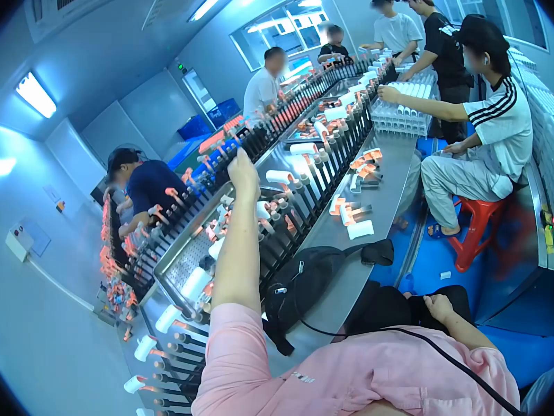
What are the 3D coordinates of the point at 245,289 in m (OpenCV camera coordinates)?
(-0.053, 0.136, 0.336)

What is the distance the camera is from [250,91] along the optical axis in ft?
5.369

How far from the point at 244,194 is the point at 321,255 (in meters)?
0.279

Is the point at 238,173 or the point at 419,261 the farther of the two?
the point at 419,261

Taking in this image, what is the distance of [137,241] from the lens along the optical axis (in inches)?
50.48

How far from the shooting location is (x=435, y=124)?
56.62 inches

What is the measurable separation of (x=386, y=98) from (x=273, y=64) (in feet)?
4.149

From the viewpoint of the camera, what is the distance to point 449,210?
87.1cm

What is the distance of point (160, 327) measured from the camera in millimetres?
374

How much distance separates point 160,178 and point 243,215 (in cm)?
92.1

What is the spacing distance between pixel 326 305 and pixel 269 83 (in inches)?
68.88

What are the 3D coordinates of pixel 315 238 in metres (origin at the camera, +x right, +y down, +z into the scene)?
(0.124, 0.101, 0.682)

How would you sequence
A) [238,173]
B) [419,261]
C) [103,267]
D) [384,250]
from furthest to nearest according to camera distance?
[419,261], [103,267], [384,250], [238,173]

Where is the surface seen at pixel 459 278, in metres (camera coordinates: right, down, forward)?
(1.099, 0.435, 0.873)

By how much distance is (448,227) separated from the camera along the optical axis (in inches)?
36.31

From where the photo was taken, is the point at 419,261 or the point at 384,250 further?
the point at 419,261

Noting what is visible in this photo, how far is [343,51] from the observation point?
1.837 m

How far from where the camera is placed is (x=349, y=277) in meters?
0.540

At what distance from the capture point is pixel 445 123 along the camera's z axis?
1056 millimetres

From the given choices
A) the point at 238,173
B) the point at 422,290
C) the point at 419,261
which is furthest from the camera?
the point at 419,261

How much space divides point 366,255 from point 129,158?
1.966m

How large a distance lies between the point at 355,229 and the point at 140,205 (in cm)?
116.0
